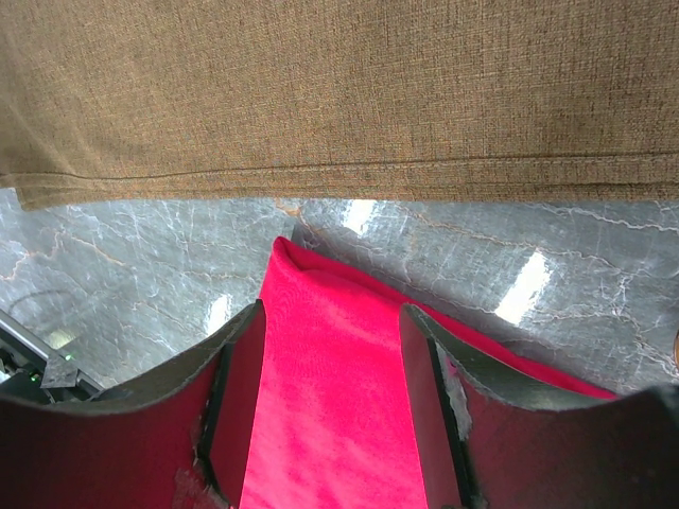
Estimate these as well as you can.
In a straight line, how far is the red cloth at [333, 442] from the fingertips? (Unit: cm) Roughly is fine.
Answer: 12 centimetres
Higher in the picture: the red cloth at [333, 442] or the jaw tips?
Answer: the jaw tips
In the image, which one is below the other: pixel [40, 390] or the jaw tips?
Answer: pixel [40, 390]
